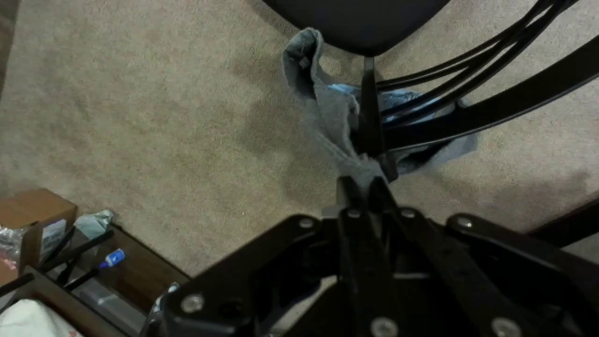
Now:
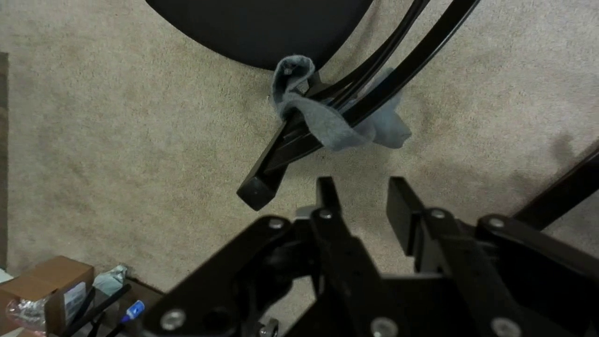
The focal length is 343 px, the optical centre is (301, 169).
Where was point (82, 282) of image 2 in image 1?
[63, 220]
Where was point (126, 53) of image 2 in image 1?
out of view
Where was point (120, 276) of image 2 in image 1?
[105, 221]
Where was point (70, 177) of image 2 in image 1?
[70, 109]
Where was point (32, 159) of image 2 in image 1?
[32, 82]
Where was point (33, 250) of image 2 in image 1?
[15, 177]
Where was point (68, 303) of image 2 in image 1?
[46, 237]
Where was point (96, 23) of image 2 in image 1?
out of view
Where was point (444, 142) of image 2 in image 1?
[465, 154]
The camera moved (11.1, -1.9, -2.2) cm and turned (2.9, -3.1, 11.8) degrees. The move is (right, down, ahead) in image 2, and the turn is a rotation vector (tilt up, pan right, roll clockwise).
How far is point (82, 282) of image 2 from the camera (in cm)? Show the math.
Same point in image 1: (63, 220)
Lens distortion: small
With the camera's turn undone = (63, 220) rotated by (-2.9, 3.1, -11.8) degrees = (103, 281)
Shift in x = 103 − 82 = 21 px
Pixels from centre = 103 − 301 = -198 px
Depth = (focal length × move right − pixels from centre × move ahead) / shift = (343 × 11.1 − (-198) × (-2.2)) / 21 = (3807.3 − 435.6) / 21 = 3371.7 / 21 = 160.6 cm
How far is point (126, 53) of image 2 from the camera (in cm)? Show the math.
Same point in image 1: out of view, so can't triangulate
Depth by eye ≈ 129.7 cm
